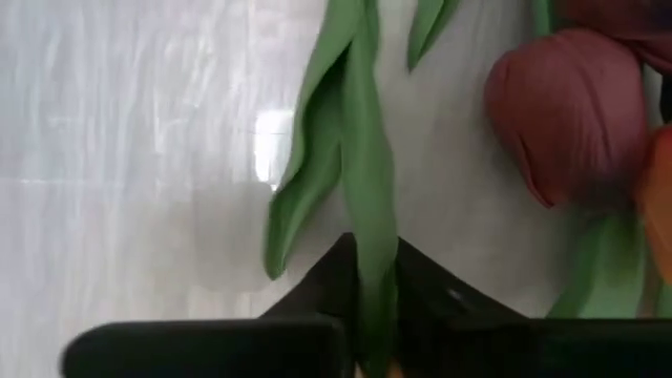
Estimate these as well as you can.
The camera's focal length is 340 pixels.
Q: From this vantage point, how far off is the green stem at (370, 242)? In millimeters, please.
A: Estimated at 97 mm.
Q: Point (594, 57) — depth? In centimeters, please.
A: About 7.8 cm.
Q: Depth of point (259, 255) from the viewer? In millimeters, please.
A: The camera is 112 mm from point (259, 255).
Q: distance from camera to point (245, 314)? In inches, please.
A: It's roughly 4.5 in from the lens.
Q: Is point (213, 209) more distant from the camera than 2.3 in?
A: Yes.
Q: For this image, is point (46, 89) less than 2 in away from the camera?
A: No.
